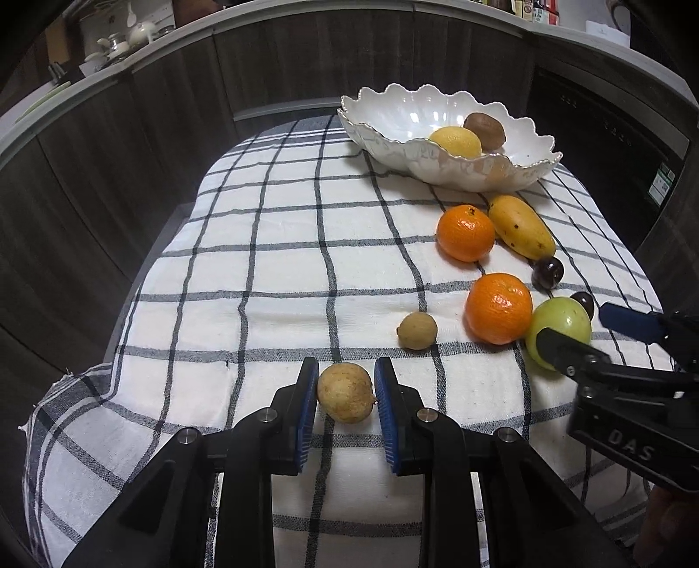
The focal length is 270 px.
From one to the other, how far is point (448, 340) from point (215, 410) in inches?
5.89

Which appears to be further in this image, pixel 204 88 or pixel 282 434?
pixel 204 88

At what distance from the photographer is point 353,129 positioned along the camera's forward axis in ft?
0.757

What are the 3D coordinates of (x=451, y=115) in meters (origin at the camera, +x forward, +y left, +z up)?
(0.331, -0.166, 0.289)

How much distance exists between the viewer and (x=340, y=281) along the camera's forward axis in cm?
19.0

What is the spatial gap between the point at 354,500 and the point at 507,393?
0.107 meters

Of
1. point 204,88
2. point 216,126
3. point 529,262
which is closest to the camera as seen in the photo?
point 529,262

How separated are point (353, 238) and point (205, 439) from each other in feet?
0.603

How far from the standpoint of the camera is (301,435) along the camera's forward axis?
6.8 cm

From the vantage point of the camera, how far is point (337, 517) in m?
0.103

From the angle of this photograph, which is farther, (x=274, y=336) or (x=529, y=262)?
(x=529, y=262)

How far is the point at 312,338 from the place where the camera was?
0.536ft

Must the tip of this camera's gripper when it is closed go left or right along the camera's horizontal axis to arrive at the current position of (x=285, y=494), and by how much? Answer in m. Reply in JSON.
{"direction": "left", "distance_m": 0.032}

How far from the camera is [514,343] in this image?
15.3 cm

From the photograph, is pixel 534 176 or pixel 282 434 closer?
pixel 282 434

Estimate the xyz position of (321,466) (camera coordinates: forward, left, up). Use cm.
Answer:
(11.9, 1.3, -8.7)

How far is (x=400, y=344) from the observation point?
15.8cm

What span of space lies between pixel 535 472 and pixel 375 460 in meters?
0.092

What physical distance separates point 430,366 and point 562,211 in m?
0.278

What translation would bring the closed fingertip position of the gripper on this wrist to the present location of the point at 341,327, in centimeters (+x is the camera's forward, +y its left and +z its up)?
(3.6, 0.3, 1.6)

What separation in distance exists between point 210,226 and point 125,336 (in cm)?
13.6

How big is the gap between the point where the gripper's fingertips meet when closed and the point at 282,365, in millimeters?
45

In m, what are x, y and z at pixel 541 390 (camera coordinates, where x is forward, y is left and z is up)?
(0.132, -0.125, -0.060)

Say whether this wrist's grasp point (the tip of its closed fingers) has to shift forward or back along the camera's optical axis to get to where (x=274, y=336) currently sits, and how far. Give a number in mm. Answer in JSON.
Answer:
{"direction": "forward", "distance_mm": 35}

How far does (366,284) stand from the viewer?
189 millimetres

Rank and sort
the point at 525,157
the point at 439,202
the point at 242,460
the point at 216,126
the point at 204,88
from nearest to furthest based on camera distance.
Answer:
the point at 242,460 < the point at 439,202 < the point at 525,157 < the point at 204,88 < the point at 216,126

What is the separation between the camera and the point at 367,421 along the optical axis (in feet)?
0.435
